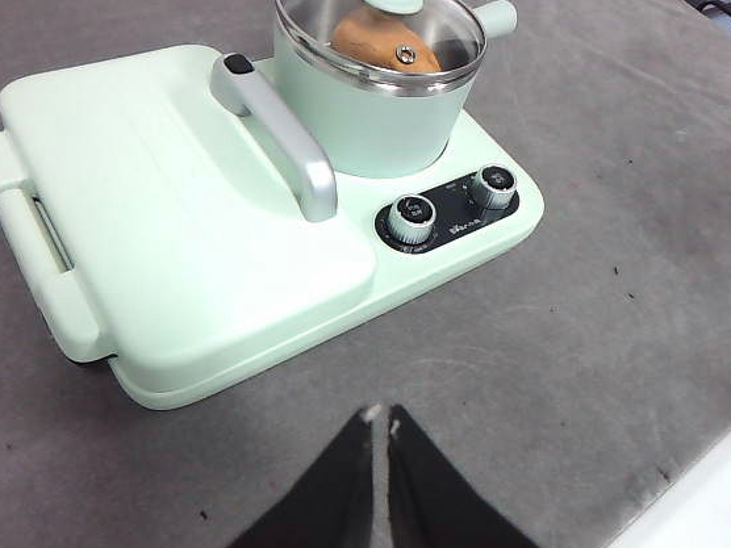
> Checking: how far is the orange-brown potato at 379,38 from my camera right now? No need to be exact. Answer in a sentence.
The orange-brown potato at 379,38 has a depth from the camera of 17 inches.
> How distant is the spot at 90,233 from the spot at 9,145? No need to be exact. Answer in a sentence.
Between the spot at 9,145 and the spot at 90,233, the distance is 4 inches.
> Say how far the orange-brown potato at 379,38 is from the spot at 463,291. No need to be exact. Answer in a sentence.
The straight-line distance between the orange-brown potato at 379,38 and the spot at 463,291 is 8 inches.
> Checking: how far is the spot at 90,233 from my camera right now? No need to be exact. Answer in a sentence.
From the lens, the spot at 90,233 is about 14 inches away.
> If I'm looking through this camera, how far away is the spot at 446,281? No need to be exact. Answer in a sentence.
The depth of the spot at 446,281 is 18 inches.
